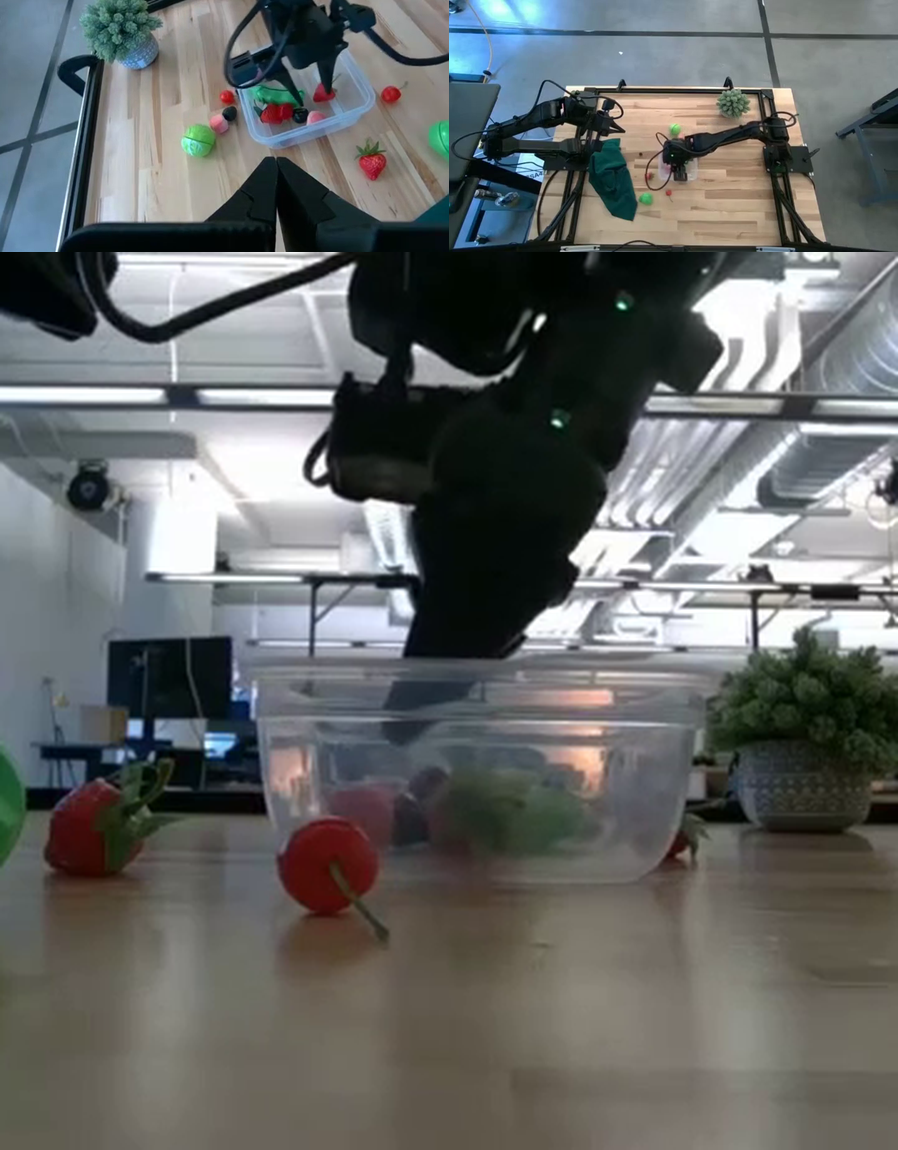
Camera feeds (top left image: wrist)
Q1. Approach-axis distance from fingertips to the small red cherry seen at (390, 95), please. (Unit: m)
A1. 0.272 metres ahead.

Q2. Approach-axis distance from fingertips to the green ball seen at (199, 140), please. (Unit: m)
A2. 0.276 metres ahead.

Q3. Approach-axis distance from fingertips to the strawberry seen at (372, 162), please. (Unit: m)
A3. 0.194 metres ahead.

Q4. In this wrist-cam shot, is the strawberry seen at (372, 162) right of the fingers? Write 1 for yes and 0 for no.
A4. 1

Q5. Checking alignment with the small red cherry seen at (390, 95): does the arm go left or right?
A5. It's right for the small red cherry seen at (390, 95).

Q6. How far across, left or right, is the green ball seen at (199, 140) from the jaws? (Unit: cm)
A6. Just about 10.0 centimetres left.

